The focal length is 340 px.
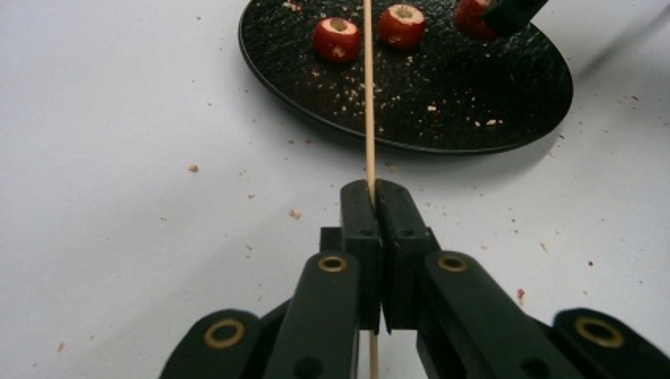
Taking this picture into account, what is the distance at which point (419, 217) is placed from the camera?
0.084 meters

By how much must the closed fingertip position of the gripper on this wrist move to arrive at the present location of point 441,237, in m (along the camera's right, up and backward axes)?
(0.038, -0.015, -0.042)

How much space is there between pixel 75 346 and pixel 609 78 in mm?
357

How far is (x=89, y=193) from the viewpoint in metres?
0.150

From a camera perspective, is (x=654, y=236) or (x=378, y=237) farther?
(x=654, y=236)

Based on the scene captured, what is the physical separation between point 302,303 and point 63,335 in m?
0.106

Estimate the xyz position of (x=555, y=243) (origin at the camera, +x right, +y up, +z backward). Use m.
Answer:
(0.104, -0.026, -0.159)

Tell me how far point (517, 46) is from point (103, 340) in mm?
284

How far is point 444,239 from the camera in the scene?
6.09 inches

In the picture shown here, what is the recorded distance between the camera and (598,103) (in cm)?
23.5

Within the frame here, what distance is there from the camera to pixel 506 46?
24.0 centimetres

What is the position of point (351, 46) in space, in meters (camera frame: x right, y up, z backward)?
(0.011, 0.086, -0.206)

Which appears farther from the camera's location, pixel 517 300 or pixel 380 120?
pixel 380 120

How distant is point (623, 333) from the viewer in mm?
55

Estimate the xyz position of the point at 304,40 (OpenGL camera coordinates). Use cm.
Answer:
(-1.9, 9.7, -22.2)

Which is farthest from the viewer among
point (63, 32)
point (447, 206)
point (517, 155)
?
point (63, 32)

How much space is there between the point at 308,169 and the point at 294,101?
0.111 ft

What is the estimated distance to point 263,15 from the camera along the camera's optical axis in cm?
21.9

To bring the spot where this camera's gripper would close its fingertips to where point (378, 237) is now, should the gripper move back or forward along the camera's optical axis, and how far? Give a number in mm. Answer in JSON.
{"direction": "back", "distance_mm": 35}

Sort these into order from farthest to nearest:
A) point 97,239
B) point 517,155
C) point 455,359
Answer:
point 517,155
point 97,239
point 455,359

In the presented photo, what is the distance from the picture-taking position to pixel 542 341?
50 millimetres

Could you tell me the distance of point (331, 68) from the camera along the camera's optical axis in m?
0.208

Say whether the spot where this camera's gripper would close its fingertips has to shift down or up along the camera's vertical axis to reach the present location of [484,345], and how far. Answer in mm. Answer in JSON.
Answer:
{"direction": "down", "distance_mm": 16}

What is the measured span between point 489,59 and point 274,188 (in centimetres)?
17.7

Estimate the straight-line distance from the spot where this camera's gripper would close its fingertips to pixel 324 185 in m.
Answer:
0.056

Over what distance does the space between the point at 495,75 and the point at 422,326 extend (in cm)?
20.1

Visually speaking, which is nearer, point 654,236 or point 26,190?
point 26,190
